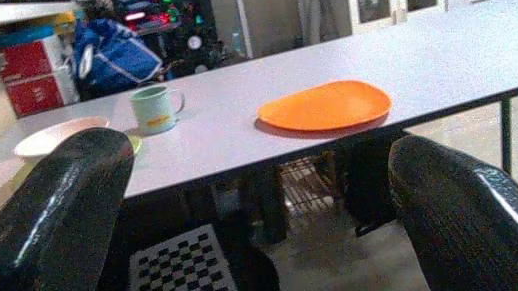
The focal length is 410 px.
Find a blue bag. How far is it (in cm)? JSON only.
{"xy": [114, 62], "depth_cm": 126.7}
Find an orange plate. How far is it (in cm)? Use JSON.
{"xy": [345, 104], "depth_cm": 69.8}
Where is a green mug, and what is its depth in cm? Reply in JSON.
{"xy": [156, 115], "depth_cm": 77.0}
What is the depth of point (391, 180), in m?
0.10
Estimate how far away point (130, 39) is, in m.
1.32
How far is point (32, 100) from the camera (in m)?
1.19
